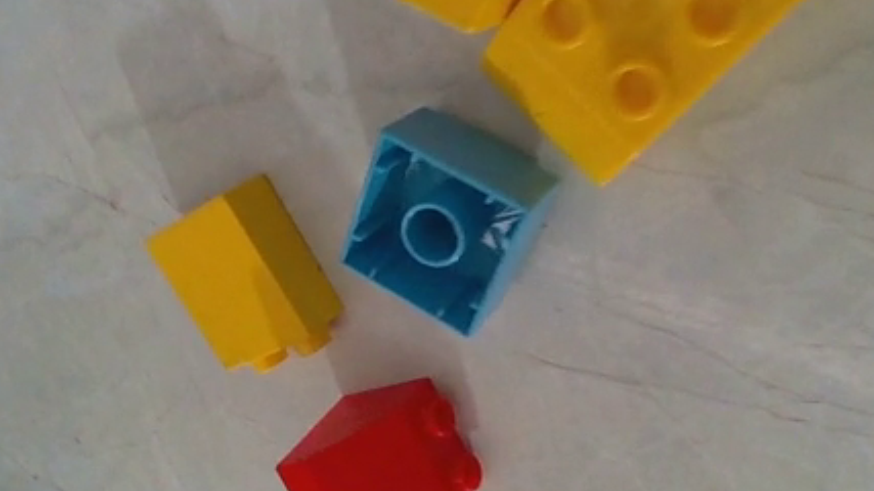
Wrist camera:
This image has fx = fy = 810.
Prompt: If the red brick @ [381, 477] tows the small yellow brick @ [246, 271] behind it, which way is the pair heading in the image, right or left?
Response: right

Prompt: Pick the item nearer the photo's left edge: the small yellow brick @ [246, 271] or the upturned blue brick @ [447, 219]?
Response: the small yellow brick

Prompt: If your eyes travel down the frame, which of the small yellow brick @ [246, 271] or the red brick @ [381, 477] is the final one they meet?
Response: the red brick

